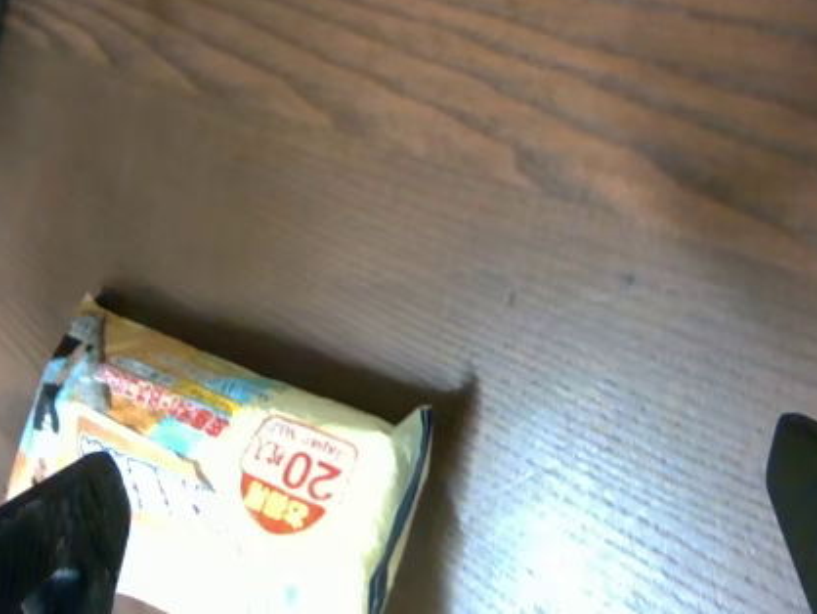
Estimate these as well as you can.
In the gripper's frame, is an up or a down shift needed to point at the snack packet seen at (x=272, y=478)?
down

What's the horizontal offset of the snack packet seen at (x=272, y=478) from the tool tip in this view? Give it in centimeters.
left 5.0 cm

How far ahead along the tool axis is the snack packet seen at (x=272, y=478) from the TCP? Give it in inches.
3.3 in

